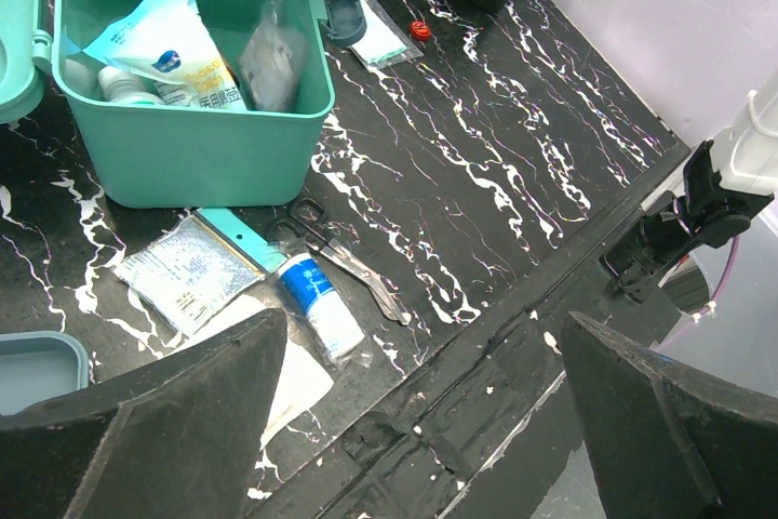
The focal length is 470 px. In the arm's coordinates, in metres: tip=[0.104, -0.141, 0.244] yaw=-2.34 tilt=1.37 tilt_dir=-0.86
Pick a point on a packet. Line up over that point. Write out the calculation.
Packet: at (156, 43)
Going straight down, the gripper lands at: (295, 421)
Offset right in the image ≈ -0.143 m
Offset up in the image ≈ 0.234 m
Image right, in the arm's axes = (cos(yaw), sin(yaw)) = (cos(-2.34), sin(-2.34)) = (-0.696, -0.718)
Image up, in the arm's axes = (-sin(yaw), cos(yaw)) = (0.718, -0.696)
Move = offset right × image right + offset up × image up = -0.143 × (-0.696, -0.718) + 0.234 × (0.718, -0.696) = (0.268, -0.060) m
Goal = tip + move = (0.104, -0.141) + (0.268, -0.060) = (0.372, -0.201) m
Length of the move = √(0.268² + (-0.060)²) = 0.275 m
Lined up before the move (within 0.02 m)? 0.275 ≥ 0.02, so no
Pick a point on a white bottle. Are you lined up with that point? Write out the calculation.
White bottle: at (121, 83)
Going straight down, the gripper lands at: (295, 421)
Offset right in the image ≈ -0.164 m
Offset up in the image ≈ 0.218 m
Image right, in the arm's axes = (cos(yaw), sin(yaw)) = (cos(-2.34), sin(-2.34)) = (-0.696, -0.718)
Image up, in the arm's axes = (-sin(yaw), cos(yaw)) = (0.718, -0.696)
Move = offset right × image right + offset up × image up = -0.164 × (-0.696, -0.718) + 0.218 × (0.718, -0.696) = (0.271, -0.034) m
Goal = tip + move = (0.104, -0.141) + (0.271, -0.034) = (0.375, -0.175) m
Length of the move = √(0.271² + (-0.034)²) = 0.273 m
Lined up (within 0.02 m)? 0.273 ≥ 0.02, so no
